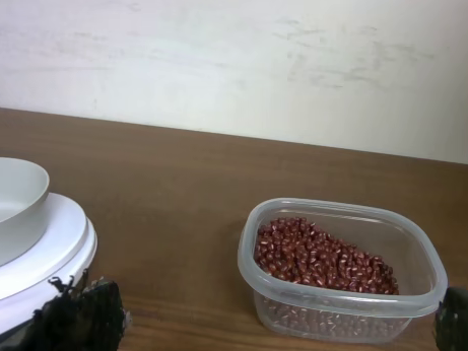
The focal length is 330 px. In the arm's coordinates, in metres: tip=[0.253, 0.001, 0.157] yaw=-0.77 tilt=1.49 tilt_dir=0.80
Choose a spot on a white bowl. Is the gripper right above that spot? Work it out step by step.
White bowl: at (6, 182)
Where the gripper would land: below the picture
Error right in the picture: about -0.253 m
Error up in the picture: about 0.196 m
Picture right, in the arm's axes = (cos(yaw), sin(yaw)) = (cos(-0.77), sin(-0.77)) = (0.718, -0.696)
Picture up, in the arm's axes = (-sin(yaw), cos(yaw)) = (0.696, 0.718)
Move = error right * picture right + error up * picture up = -0.253 * (0.718, -0.696) + 0.196 * (0.696, 0.718) = (-0.045, 0.317) m
New position = tip + move = (0.253, 0.001) + (-0.045, 0.317) = (0.208, 0.318) m
Distance to move = sqrt((-0.045)^2 + 0.317^2) = 0.320 m
Lined up (within 0.02 m)? 0.320 >= 0.02, so no
